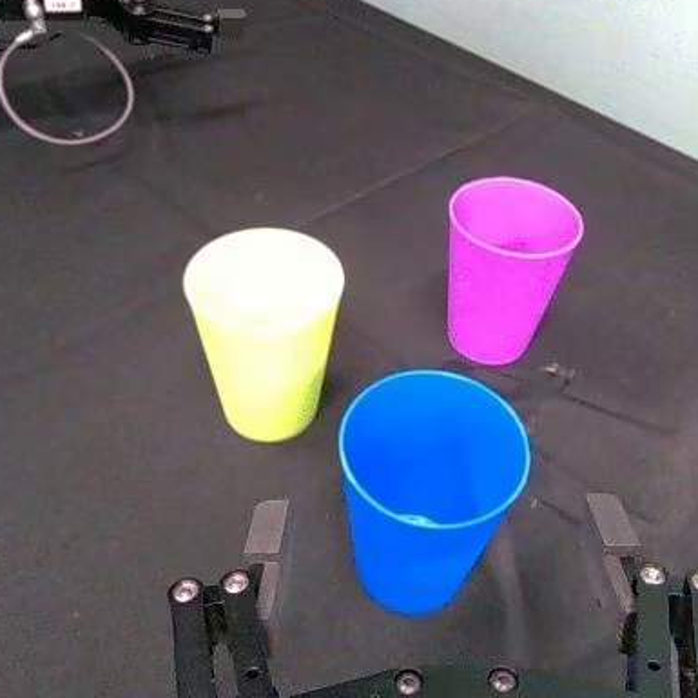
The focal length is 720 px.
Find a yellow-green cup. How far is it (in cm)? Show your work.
Location: (261, 287)
Edge pixels: (246, 228), (309, 423)
Size in the image = sqrt((309 - 246)**2 + (423 - 228)**2) = 205 px
Actual size ~ 9.3 cm
Distance from the camera = focal length * actual size / size in the image = 720 * 9.3 / 205 = 32.7 cm
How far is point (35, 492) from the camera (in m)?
0.298
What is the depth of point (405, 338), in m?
0.387
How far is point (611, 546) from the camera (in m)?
0.161
